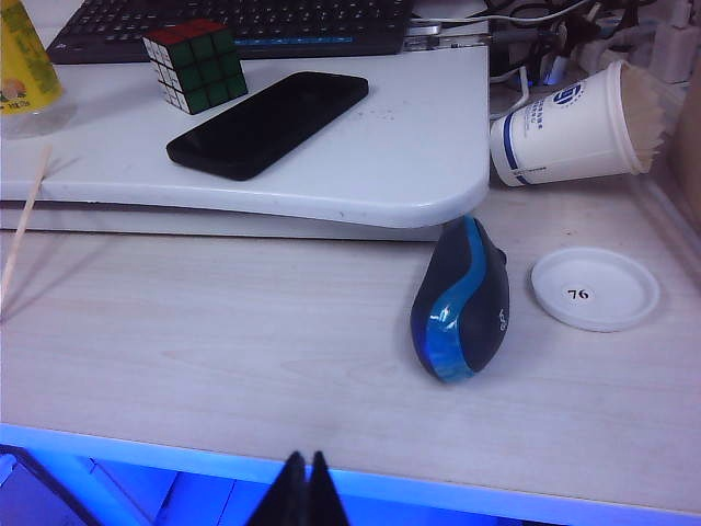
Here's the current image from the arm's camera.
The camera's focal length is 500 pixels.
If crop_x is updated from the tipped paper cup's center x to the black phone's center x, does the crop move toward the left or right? left
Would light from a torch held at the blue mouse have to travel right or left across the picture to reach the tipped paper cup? right
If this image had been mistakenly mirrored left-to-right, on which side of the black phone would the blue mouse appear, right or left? left
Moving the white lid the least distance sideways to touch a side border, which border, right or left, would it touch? right
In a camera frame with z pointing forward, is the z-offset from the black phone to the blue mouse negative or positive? negative
